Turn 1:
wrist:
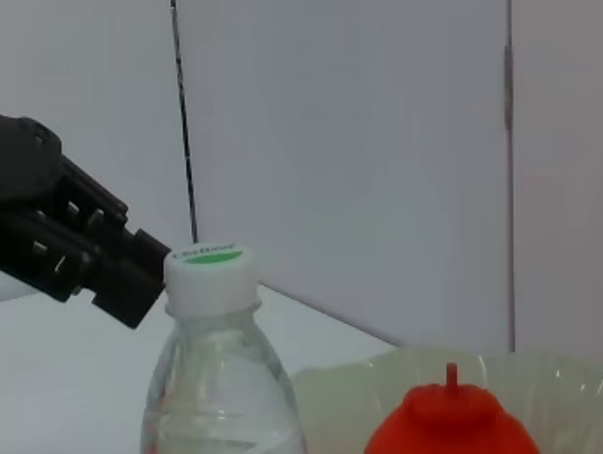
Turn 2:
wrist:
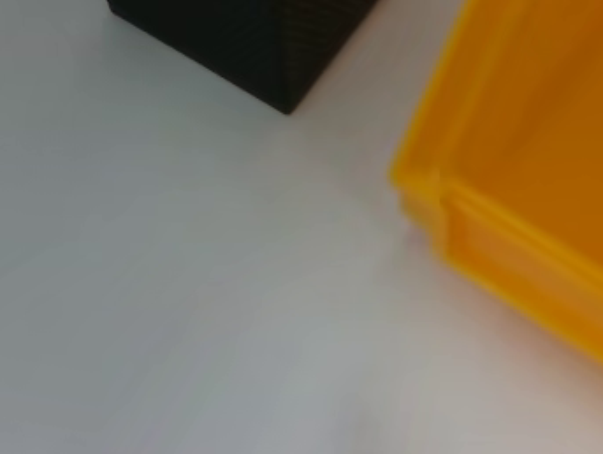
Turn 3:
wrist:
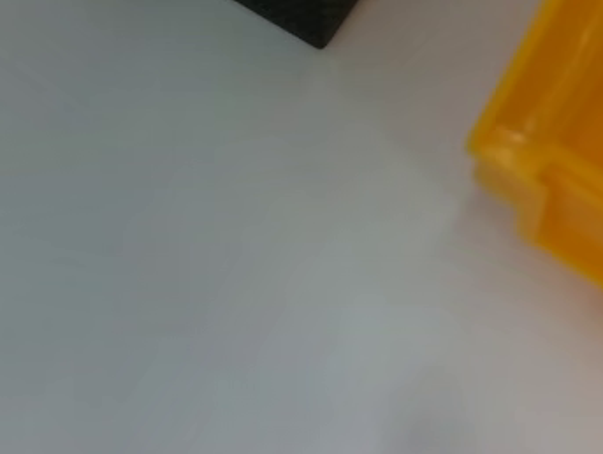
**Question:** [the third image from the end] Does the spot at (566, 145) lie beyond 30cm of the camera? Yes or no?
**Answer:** yes

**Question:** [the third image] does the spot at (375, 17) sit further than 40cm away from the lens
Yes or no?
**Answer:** no

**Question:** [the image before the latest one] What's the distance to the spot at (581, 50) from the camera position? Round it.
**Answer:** around 31cm

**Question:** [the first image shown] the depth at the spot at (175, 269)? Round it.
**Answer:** around 35cm

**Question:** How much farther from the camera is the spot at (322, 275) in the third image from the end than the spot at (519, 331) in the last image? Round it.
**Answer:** 57cm

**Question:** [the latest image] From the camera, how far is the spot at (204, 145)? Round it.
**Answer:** around 26cm

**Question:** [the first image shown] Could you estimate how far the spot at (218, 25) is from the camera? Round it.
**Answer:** around 86cm

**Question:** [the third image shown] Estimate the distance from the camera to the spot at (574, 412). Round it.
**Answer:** around 24cm

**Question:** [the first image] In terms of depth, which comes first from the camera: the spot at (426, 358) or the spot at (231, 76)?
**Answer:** the spot at (426, 358)

